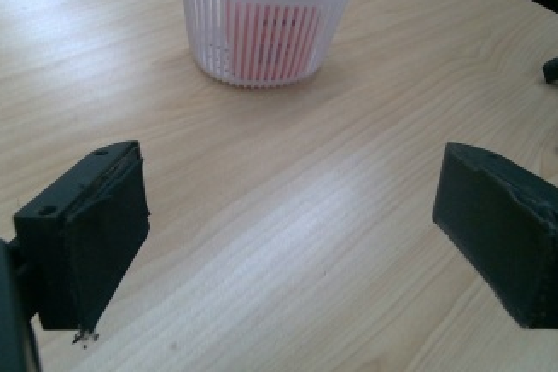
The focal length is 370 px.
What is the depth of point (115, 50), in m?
0.341
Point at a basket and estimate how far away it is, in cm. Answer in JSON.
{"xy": [265, 14], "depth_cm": 26.4}
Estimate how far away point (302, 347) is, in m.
0.206
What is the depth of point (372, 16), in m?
0.424
